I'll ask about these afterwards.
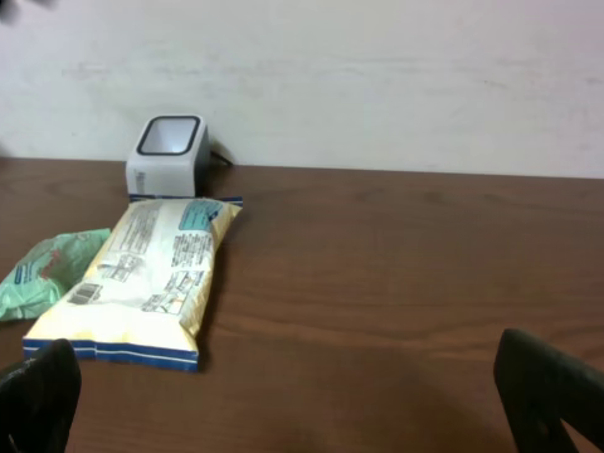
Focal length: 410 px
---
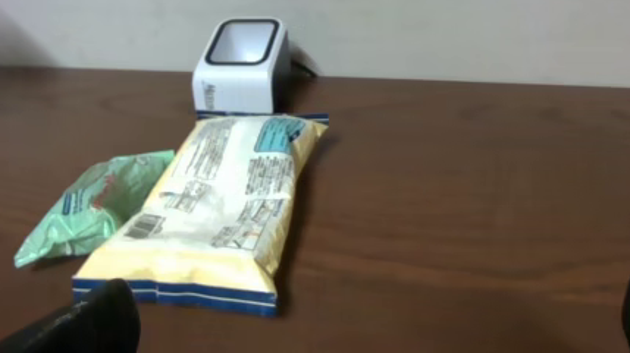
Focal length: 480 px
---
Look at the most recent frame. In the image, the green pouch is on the left.
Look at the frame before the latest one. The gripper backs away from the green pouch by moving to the right.
